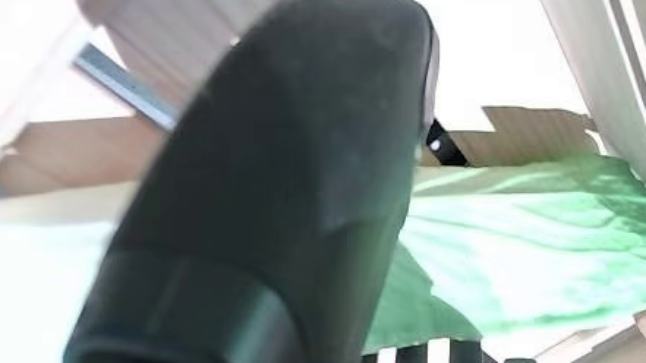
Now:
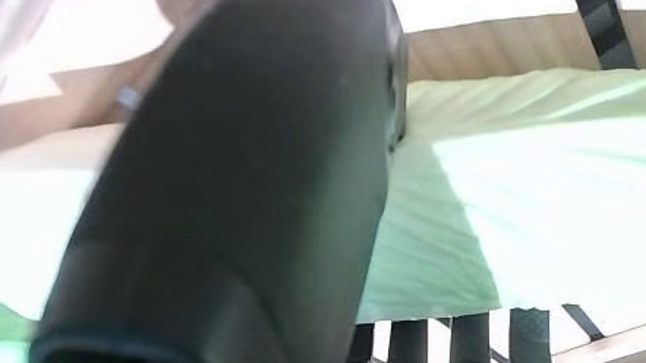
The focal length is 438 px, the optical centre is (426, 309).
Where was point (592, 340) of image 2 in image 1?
out of view
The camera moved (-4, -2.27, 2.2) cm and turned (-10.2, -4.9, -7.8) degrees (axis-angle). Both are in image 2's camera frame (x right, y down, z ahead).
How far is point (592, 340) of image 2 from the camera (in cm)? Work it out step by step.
Match in image 1: out of view, so can't triangulate
Estimated depth ≈ 34.2 cm
